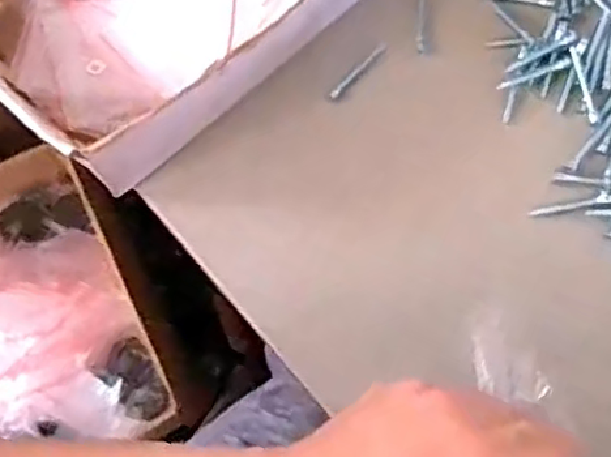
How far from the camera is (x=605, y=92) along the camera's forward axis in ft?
1.429

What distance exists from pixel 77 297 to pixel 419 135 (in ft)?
1.575

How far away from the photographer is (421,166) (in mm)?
443

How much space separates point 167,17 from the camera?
0.451m

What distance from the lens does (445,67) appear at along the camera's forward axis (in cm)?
45.4

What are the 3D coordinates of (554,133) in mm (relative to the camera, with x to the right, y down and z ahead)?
(146, -56, 432)

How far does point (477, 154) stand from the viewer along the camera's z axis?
1.441 feet

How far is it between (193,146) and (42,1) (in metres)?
0.134

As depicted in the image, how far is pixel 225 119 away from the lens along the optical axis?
17.66 inches

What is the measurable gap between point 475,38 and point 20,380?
0.566 meters

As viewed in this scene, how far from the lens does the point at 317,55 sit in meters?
0.460

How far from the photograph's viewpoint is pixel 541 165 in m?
0.429

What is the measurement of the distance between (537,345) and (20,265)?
59.1 centimetres

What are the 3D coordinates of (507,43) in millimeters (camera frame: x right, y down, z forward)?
(124, -113, 450)

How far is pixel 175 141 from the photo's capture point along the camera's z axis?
43.4 cm

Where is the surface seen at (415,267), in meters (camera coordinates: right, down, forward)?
(0.063, 0.021, 0.427)

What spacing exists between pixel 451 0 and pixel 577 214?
0.158 m

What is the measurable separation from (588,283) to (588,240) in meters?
0.024
